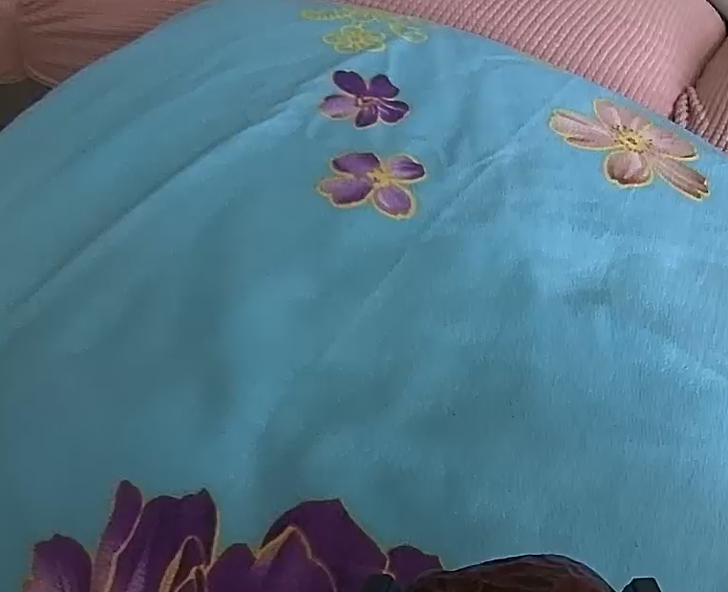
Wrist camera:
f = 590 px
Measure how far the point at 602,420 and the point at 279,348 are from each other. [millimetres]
104
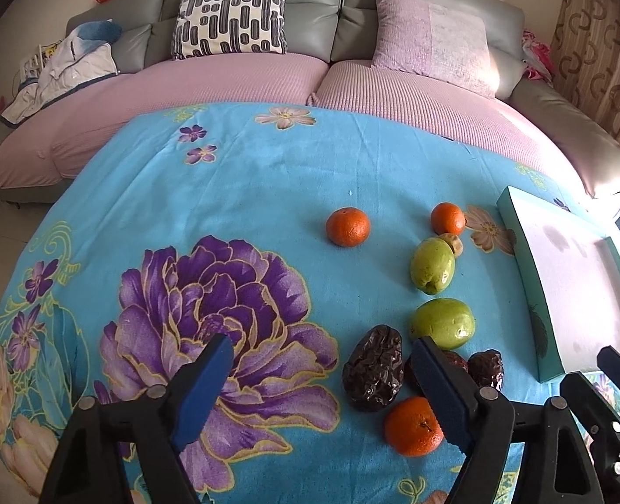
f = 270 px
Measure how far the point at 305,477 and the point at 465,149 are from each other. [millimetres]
459
